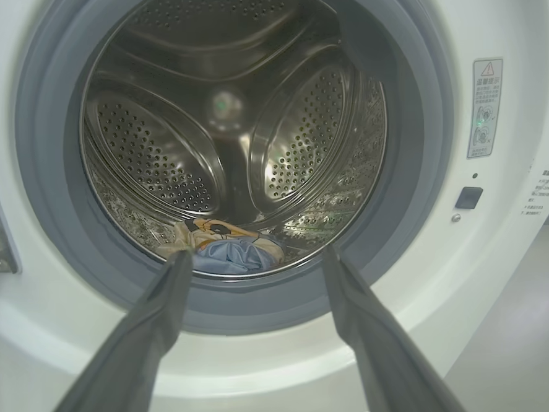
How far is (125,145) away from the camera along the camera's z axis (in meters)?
0.467

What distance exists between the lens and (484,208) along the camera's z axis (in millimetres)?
291

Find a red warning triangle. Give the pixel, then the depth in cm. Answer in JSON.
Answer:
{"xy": [488, 69], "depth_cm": 22.2}

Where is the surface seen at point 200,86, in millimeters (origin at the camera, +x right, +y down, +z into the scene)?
(-117, -186, 475)

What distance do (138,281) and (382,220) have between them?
23.0cm

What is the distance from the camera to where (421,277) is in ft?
1.079

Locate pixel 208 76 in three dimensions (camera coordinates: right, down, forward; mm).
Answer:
(-103, -199, 467)

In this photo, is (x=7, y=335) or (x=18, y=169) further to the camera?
(x=7, y=335)

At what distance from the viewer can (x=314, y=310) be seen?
0.324m

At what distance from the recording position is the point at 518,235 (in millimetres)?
300

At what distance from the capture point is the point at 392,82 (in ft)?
0.762

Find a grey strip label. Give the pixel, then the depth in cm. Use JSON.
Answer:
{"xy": [486, 108], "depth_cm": 23.9}

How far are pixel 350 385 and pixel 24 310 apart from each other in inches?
13.86

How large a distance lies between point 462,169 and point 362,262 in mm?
121

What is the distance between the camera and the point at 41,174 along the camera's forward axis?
18.9cm

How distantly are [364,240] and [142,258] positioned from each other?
0.731ft

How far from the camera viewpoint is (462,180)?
27.3 centimetres

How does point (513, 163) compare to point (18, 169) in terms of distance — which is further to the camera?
point (513, 163)

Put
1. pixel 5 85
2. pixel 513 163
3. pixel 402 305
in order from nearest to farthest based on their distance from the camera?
pixel 5 85 < pixel 513 163 < pixel 402 305
